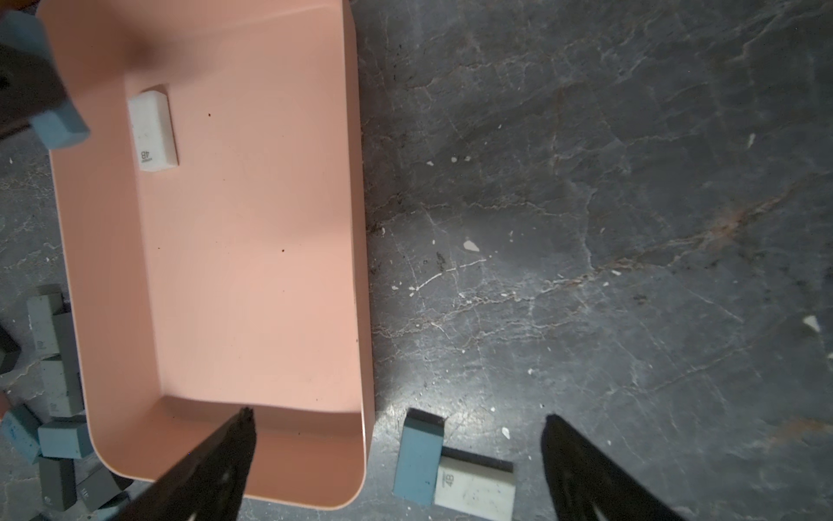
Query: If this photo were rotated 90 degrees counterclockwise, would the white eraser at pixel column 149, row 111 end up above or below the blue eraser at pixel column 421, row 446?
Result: Below
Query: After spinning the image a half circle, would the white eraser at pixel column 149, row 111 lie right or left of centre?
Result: Right
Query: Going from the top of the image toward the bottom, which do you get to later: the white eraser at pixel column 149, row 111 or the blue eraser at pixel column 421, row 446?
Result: The blue eraser
